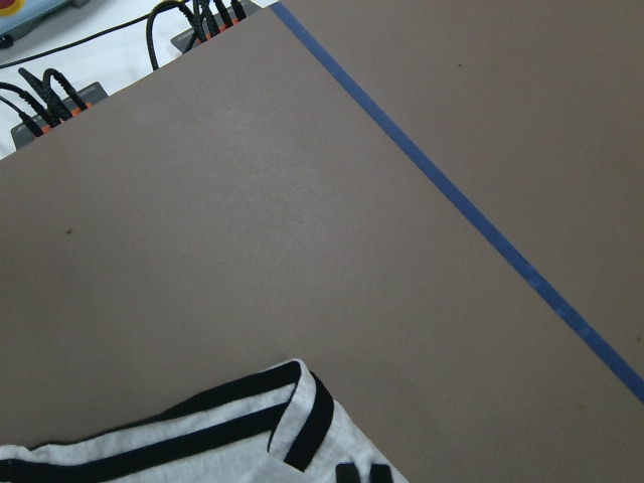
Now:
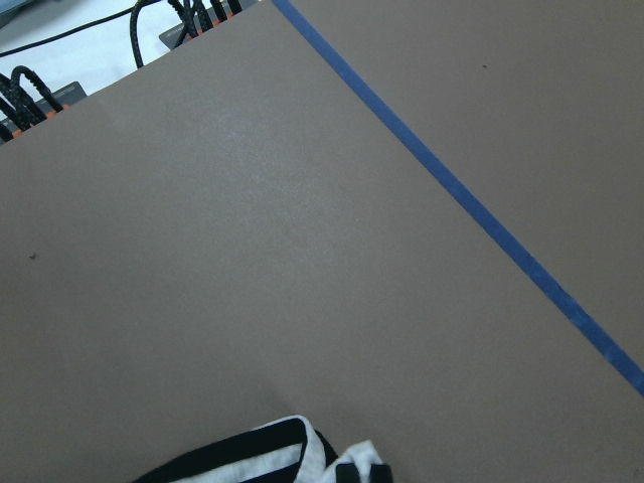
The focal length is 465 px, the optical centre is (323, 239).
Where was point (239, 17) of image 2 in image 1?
[243, 23]
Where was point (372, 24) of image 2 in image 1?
[361, 28]
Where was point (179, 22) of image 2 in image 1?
[189, 27]
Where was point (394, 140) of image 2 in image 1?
[380, 130]
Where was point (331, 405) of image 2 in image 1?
[323, 353]
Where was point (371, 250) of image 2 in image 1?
[358, 224]
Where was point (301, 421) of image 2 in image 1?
[298, 362]
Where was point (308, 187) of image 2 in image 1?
[304, 171]
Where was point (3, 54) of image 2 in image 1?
[31, 58]
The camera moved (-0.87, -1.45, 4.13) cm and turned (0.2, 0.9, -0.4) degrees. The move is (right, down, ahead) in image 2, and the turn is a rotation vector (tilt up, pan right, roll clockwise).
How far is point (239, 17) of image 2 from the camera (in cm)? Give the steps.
Same point in image 1: (243, 23)
Lens distortion: small
Without the rotation = (243, 23) rotated by (-0.2, -0.9, 0.4) degrees = (237, 24)
Shift in y = 24 − 17 = 7 px, too small to triangulate
Depth by eye ≈ 32.4 cm
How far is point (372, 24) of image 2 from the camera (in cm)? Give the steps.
Same point in image 1: (361, 28)
Lens distortion: small
Without the rotation = (361, 28) rotated by (-0.2, -0.9, 0.4) degrees = (355, 30)
Shift in x = 355 − 372 = -17 px
Pixels from centre = 355 − 323 = 32 px
Depth = (focal length × move right − pixels from centre × move ahead) ÷ shift = (465 × (-0.87) − 32 × 4.13) ÷ (-17) = (-404.55 − 132.16) ÷ (-17) = -536.71 ÷ (-17) = 31.6 cm
